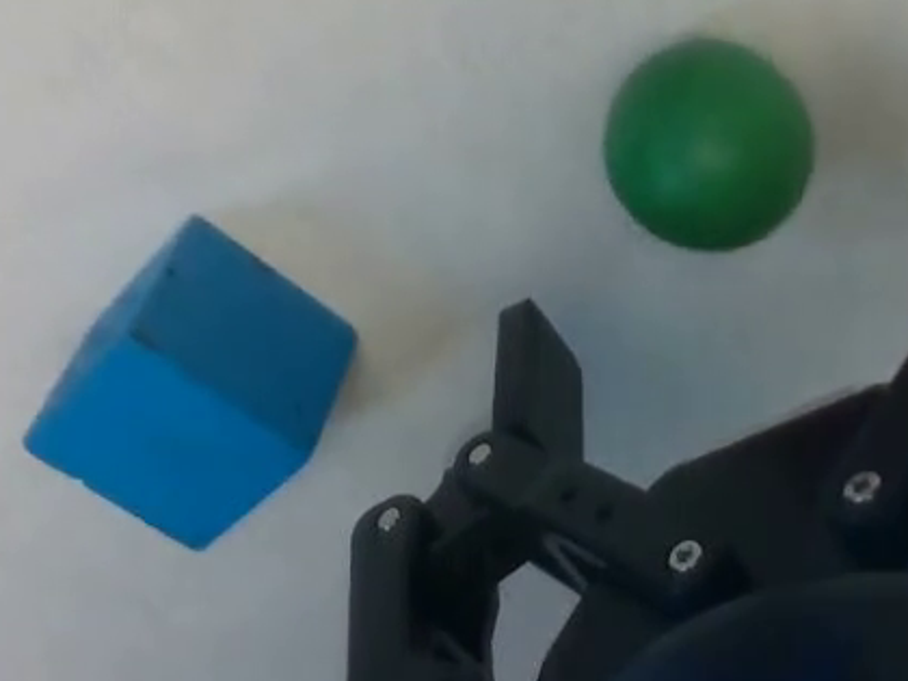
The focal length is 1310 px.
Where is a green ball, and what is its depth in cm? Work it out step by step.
Location: (710, 143)
Edges: (709, 37), (709, 249)
Size in the image = 249 - 37 = 212 px
True size ≈ 4.2 cm
Depth = focal length * true size / size in the image = 1310 * 4.2 / 212 = 26.0 cm
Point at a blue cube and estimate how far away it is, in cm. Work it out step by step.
Location: (193, 385)
Edges: (125, 509), (275, 273)
Size in the image = sqrt((275 - 125)^2 + (509 - 273)^2) = 280 px
True size ≈ 6.7 cm
Depth = focal length * true size / size in the image = 1310 * 6.7 / 280 = 31.3 cm
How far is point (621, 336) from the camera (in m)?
0.34
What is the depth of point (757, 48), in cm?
28.3
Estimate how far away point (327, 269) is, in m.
0.33
